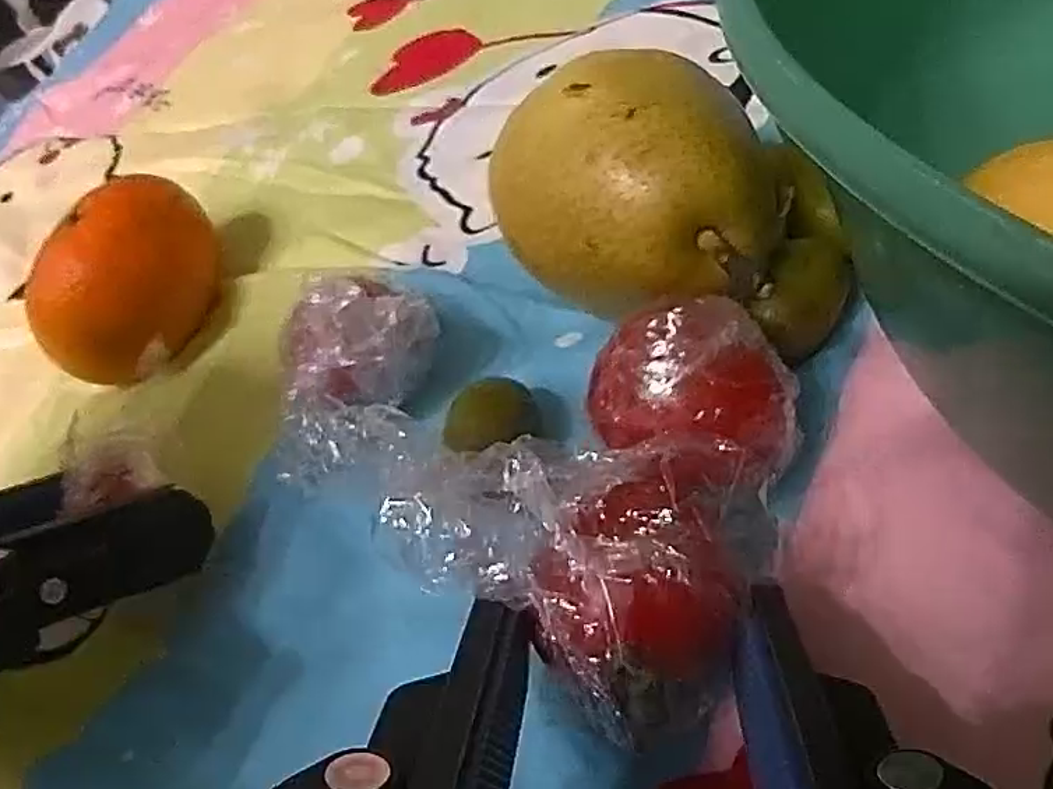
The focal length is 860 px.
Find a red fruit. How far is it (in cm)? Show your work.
Position in the image: (691, 370)
Edges: (588, 393), (794, 388)
Size in pixels = sqrt((794 - 588)**2 + (393 - 388)**2) = 206 px
True size ~ 3.4 cm
Distance = focal length * true size / size in pixels = 860 * 3.4 / 206 = 14.2 cm
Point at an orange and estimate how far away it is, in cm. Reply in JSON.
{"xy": [126, 275], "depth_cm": 20.6}
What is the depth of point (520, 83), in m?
0.259
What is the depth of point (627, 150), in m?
0.141
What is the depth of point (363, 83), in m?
0.297
